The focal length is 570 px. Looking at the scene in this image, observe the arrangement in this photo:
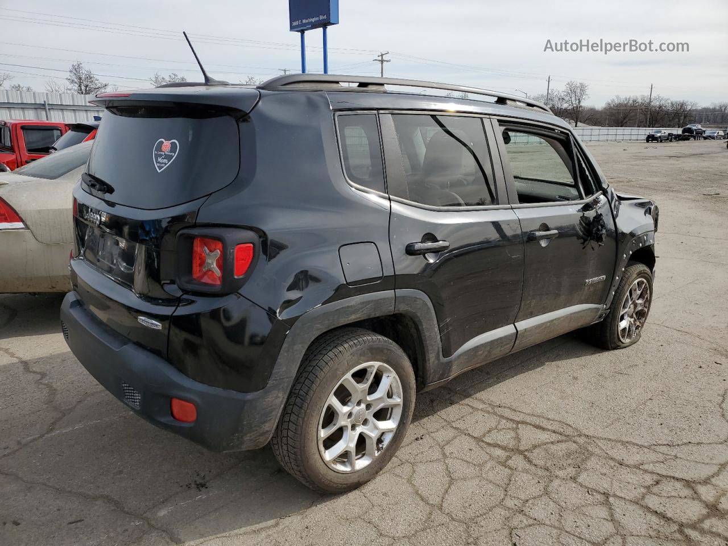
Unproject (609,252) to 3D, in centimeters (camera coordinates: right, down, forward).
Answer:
(176, -14, 408)

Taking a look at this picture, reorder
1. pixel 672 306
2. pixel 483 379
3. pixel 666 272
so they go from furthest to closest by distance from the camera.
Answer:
1. pixel 666 272
2. pixel 672 306
3. pixel 483 379

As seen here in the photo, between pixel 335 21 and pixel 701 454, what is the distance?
20902 mm

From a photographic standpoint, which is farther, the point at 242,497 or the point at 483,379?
the point at 483,379

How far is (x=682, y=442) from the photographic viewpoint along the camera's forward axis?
3.25 metres

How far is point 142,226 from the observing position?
241 centimetres

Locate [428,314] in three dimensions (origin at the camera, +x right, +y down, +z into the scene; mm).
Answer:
(327, 209, 2893)

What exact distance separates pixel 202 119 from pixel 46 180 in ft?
10.4

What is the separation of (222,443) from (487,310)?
64.1 inches

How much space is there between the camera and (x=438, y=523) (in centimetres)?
256

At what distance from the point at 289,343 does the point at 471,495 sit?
3.95 ft

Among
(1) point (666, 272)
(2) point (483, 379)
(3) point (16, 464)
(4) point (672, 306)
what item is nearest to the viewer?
(3) point (16, 464)

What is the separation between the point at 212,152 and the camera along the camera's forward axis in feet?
7.75

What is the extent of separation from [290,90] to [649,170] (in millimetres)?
23780

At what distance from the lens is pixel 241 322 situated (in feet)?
7.37

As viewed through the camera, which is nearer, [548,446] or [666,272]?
[548,446]

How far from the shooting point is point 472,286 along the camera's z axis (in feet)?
10.1

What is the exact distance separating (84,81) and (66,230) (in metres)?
63.7

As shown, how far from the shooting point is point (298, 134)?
251 cm

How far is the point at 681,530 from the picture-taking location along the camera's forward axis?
99.6 inches

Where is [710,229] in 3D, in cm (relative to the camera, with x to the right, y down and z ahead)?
(612, -77, 1007)

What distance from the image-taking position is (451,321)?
304 centimetres

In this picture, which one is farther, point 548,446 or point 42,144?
point 42,144
